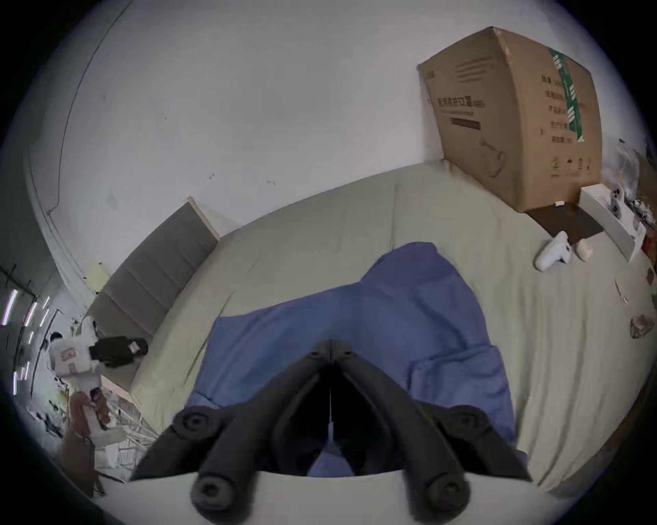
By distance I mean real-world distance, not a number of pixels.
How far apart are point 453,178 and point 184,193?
5.043 ft

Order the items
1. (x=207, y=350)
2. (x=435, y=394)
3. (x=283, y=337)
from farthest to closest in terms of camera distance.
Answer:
1. (x=207, y=350)
2. (x=283, y=337)
3. (x=435, y=394)

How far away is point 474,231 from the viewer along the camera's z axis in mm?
380

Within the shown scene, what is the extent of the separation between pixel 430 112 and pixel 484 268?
32.88 inches

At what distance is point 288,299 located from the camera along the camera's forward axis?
0.468 meters

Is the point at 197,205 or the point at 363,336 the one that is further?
the point at 197,205

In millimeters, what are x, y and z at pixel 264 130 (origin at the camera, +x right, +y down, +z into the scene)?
(-322, -669, 802)

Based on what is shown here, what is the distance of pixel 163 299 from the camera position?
77.0 centimetres

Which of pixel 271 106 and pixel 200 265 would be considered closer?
pixel 271 106

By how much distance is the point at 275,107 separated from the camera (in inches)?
28.33

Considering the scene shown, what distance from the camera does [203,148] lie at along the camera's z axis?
0.849 meters

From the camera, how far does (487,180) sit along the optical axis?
47.2 cm

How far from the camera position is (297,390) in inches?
2.57

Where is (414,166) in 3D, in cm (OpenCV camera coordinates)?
(42.4, -47.5, 81.8)

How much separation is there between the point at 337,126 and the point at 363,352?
3.053 feet

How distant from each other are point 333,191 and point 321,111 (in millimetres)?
412

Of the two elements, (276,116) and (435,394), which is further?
(276,116)

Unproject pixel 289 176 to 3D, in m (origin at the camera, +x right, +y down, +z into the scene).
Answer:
(-0.210, -0.464, 0.968)

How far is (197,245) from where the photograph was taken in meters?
1.079

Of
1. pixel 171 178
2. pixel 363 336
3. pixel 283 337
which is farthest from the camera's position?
pixel 171 178

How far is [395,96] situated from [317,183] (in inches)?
23.91

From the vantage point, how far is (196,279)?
872 millimetres

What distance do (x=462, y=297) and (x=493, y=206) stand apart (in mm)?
351
